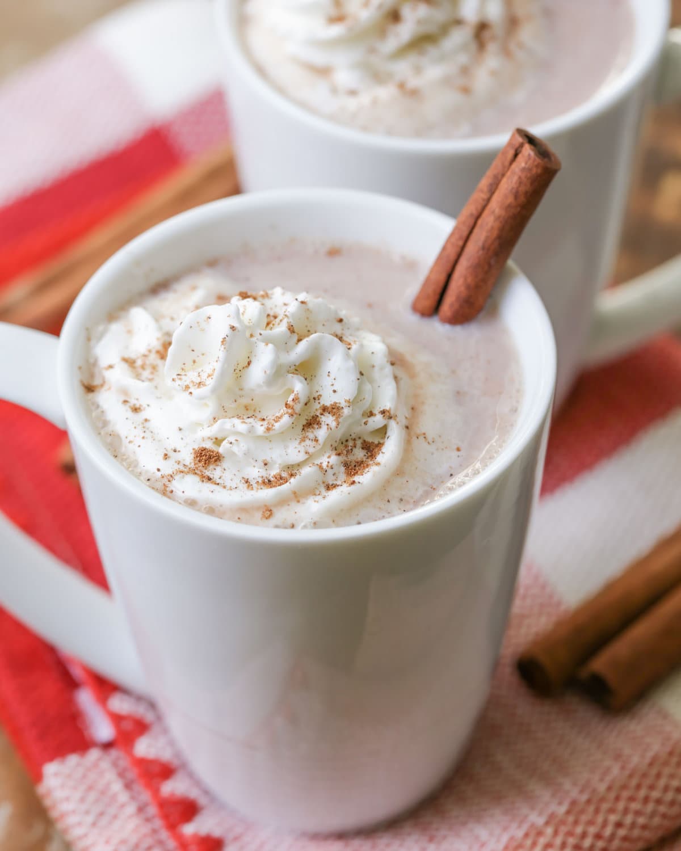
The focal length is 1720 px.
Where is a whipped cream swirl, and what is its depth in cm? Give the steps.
Position in the image: (252, 403)
Opposite edges: (93, 377), (403, 428)
Size in the image = √((403 − 93)² + (428 − 377)²) = 314 px
Actual size ≈ 5.4 cm
Depth = focal length × actual size ÷ size in the image = 1720 × 5.4 ÷ 314 = 29.6 cm
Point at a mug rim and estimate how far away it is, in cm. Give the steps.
Position in the image: (248, 529)
Opposite edges: (57, 352), (551, 400)
Size in the image = √((551 − 57)² + (400 − 352)²) = 496 px
Actual size ≈ 8.5 cm
Depth = focal length × actual size ÷ size in the image = 1720 × 8.5 ÷ 496 = 29.5 cm
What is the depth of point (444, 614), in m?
0.302
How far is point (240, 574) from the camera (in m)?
0.282
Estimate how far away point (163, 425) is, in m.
0.296
